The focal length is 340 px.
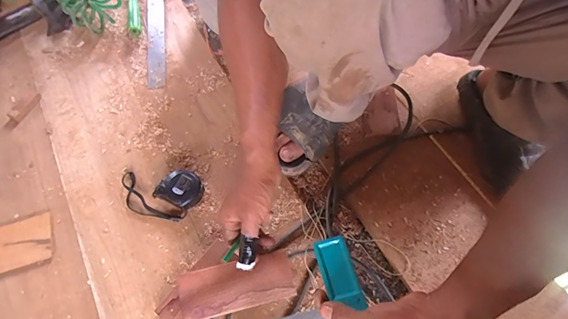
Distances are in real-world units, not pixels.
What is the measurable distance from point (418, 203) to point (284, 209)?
21.5 centimetres

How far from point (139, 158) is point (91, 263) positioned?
0.185m

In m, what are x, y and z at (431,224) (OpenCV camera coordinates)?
(0.229, 0.102, 0.545)

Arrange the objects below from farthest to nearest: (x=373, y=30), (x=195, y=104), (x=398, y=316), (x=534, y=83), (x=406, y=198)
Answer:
(x=195, y=104)
(x=406, y=198)
(x=534, y=83)
(x=398, y=316)
(x=373, y=30)

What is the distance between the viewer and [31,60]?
0.677 metres

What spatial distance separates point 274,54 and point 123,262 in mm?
380

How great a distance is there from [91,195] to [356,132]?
462 mm

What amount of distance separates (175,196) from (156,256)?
3.82 inches

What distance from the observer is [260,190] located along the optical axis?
43.8 cm

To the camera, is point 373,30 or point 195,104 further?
point 195,104

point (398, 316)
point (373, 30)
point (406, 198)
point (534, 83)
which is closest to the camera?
point (373, 30)

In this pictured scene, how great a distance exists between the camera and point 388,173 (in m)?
0.584

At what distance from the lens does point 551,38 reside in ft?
1.206

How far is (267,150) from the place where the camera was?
446mm

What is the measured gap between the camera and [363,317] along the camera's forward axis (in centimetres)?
35.3

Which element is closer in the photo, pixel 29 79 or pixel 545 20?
pixel 545 20

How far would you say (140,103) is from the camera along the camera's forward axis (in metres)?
0.638

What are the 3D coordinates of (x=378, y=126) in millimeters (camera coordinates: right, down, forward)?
(164, -58, 607)

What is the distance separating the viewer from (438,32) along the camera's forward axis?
25.8cm

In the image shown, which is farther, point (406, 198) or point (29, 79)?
point (29, 79)

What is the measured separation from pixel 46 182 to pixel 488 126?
0.744m

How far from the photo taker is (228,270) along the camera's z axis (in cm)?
47.7

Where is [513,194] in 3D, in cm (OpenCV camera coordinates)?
(22.5, 3.5, 35.0)
